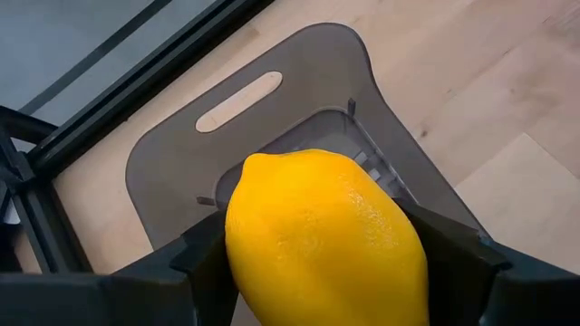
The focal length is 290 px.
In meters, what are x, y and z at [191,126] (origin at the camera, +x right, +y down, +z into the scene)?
(-0.057, -0.023, 0.167)

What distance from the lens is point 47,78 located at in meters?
1.434

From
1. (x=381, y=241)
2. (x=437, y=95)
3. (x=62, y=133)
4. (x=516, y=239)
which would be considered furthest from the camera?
(x=62, y=133)

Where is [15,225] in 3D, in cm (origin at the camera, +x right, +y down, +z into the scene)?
(-22.7, 4.9, 23.9)

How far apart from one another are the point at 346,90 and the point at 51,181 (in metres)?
0.259

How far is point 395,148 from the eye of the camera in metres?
0.204

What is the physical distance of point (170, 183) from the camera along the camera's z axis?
0.177 m

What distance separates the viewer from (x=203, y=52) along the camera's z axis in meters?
0.248

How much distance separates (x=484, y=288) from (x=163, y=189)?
6.31 inches

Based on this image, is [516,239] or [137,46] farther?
[137,46]

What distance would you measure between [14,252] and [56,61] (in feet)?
5.409

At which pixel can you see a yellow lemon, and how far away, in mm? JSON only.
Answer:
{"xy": [326, 236], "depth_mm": 66}

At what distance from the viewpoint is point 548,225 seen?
0.177 meters

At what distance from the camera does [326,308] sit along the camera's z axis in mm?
64

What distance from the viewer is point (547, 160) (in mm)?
185

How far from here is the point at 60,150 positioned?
24.1 cm

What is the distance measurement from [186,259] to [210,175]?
0.494 feet

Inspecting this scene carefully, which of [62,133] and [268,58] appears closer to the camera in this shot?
[268,58]
